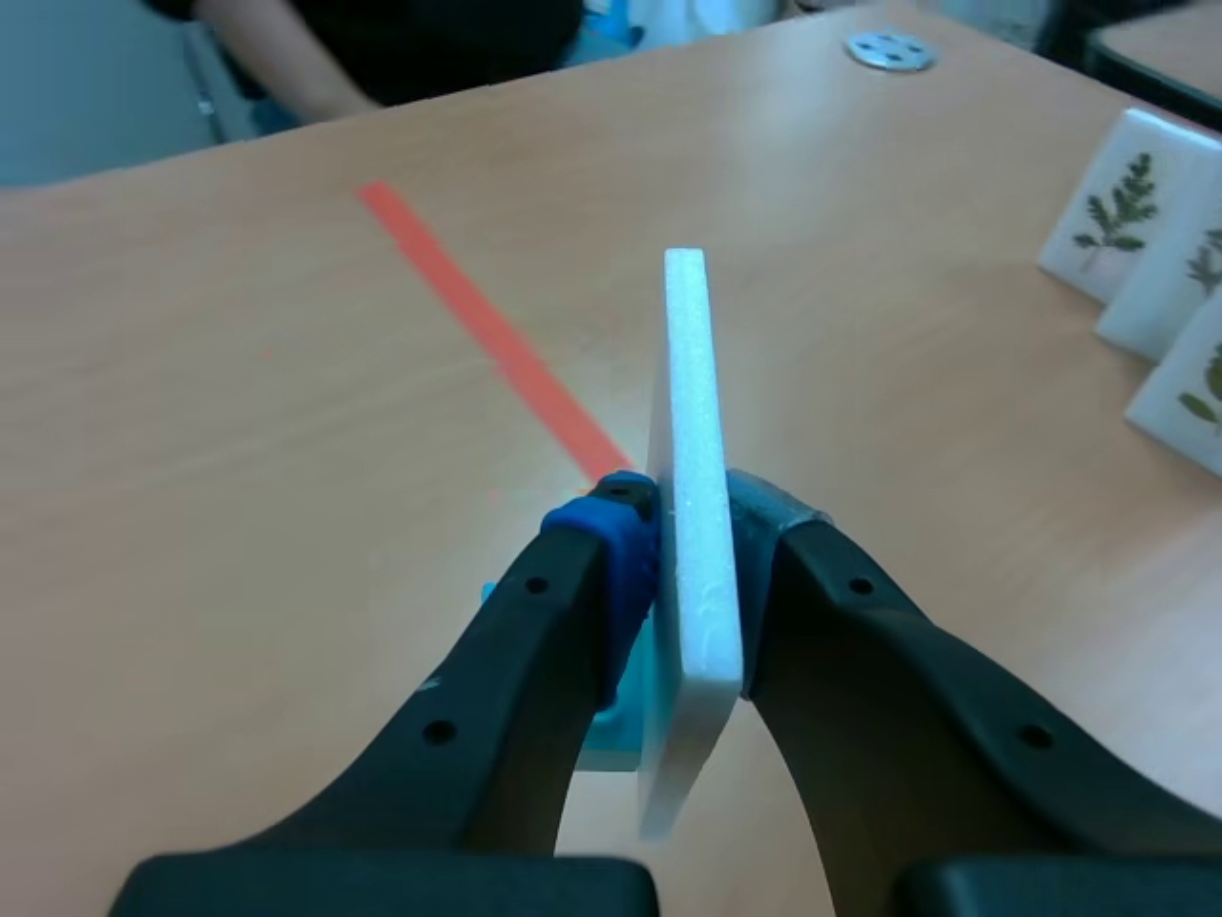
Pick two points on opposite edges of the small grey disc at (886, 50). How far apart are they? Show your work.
Physical size: about 7.3 cm
Endpoints: (846, 44), (934, 58)
Size in pixels = sqrt((934 - 846)^2 + (58 - 44)^2) = 89 px
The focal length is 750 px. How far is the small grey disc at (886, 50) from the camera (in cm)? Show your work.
Distance from the camera = focal length * physical size / size in pixels = 750 * 7.3 / 89 = 61.5 cm
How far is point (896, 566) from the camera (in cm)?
29.7
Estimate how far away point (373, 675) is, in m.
0.26
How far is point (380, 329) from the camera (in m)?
0.37
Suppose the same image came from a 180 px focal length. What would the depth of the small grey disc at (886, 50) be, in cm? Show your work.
Distance from the camera = focal length * physical size / size in pixels = 180 * 7.3 / 89 = 14.8 cm
